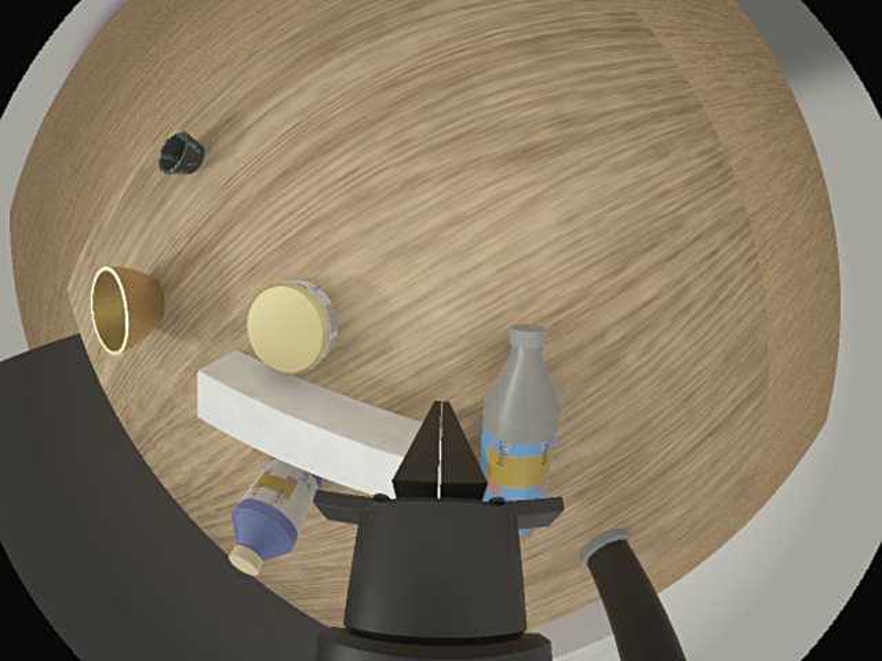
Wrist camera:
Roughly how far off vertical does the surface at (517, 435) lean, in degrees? About 70 deg.
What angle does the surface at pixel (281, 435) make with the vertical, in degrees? About 90 deg.
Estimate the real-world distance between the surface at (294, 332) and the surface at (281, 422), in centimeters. About 8 centimeters.
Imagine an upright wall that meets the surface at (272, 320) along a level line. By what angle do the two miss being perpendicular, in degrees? About 0 deg.
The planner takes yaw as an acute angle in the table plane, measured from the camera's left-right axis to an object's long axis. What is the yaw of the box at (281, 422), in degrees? About 20 deg.
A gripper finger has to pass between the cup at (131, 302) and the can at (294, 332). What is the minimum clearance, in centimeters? About 15 centimeters.
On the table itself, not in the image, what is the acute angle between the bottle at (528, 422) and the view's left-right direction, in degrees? About 89 deg.
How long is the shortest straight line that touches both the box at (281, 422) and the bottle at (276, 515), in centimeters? About 5 centimeters.
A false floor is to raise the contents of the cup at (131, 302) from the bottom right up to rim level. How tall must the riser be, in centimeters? About 7 centimeters.
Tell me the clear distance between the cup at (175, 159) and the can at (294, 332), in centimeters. About 18 centimeters.
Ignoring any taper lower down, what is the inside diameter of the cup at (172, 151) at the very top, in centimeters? About 4 centimeters.
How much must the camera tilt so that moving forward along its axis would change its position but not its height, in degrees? About 77 deg.
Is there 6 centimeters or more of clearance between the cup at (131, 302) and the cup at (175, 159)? Yes.
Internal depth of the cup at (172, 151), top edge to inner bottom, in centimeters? About 3 centimeters.
